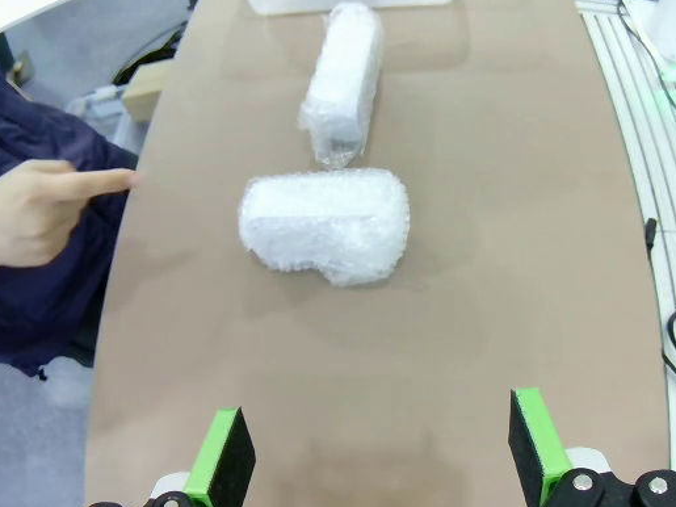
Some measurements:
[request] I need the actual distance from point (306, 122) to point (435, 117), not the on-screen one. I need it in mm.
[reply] About 155 mm
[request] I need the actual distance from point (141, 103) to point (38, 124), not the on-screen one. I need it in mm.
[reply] About 1161 mm
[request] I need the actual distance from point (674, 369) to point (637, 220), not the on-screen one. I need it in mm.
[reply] About 208 mm
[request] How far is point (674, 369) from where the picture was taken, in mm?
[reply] About 481 mm
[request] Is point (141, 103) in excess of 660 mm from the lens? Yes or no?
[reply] Yes
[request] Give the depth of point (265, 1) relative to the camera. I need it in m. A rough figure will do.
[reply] About 0.61 m
